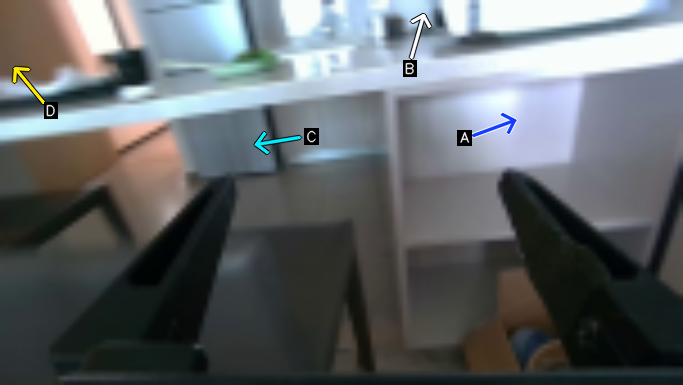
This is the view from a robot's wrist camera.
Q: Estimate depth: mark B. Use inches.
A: I'd estimate 79.5 inches.
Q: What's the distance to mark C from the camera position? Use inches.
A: Looks like 93.7 inches.
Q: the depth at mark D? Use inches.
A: Roughly 94.1 inches from the viewpoint.
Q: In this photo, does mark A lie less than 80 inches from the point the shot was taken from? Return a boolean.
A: true
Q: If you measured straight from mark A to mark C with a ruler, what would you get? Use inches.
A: The distance is about 71.0 inches.
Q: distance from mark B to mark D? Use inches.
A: It's about 110.7 inches.
